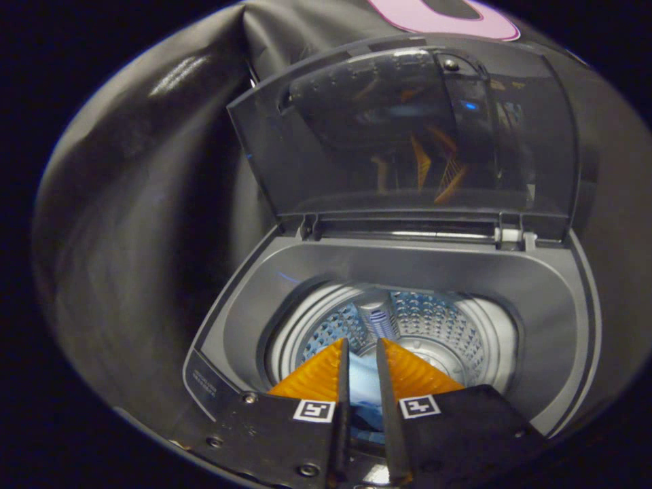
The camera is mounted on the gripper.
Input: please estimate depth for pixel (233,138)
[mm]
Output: approx. 342 millimeters
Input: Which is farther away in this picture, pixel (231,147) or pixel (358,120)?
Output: pixel (231,147)
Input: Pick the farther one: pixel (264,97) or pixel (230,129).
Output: pixel (230,129)
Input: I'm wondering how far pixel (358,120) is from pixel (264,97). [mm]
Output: approx. 171 millimeters
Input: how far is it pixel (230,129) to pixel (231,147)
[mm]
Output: approx. 42 millimeters
